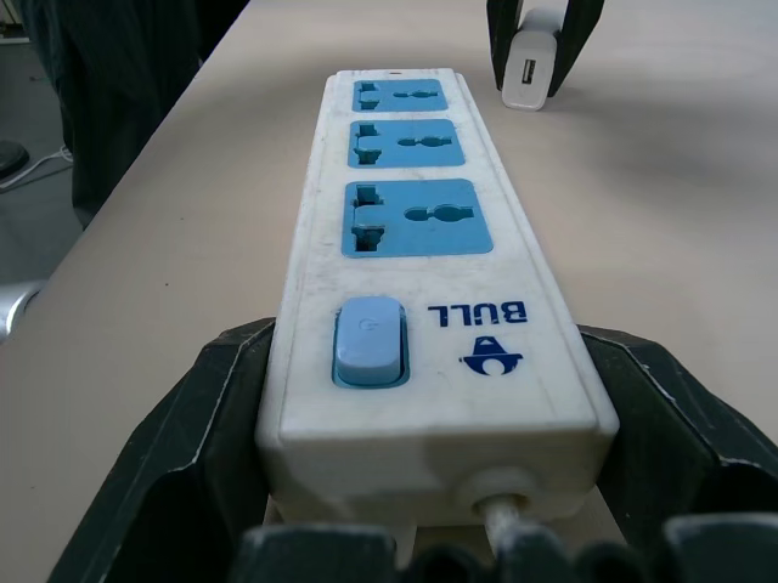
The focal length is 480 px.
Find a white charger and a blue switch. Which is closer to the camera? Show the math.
White charger: at (533, 45), depth ≈ 20.9 cm
Blue switch: at (368, 337), depth ≈ 7.5 cm
Comparison: 7.5 < 20.9
Closer to the camera: blue switch
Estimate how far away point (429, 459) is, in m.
0.07
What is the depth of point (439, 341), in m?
0.08
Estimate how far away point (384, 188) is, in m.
0.12
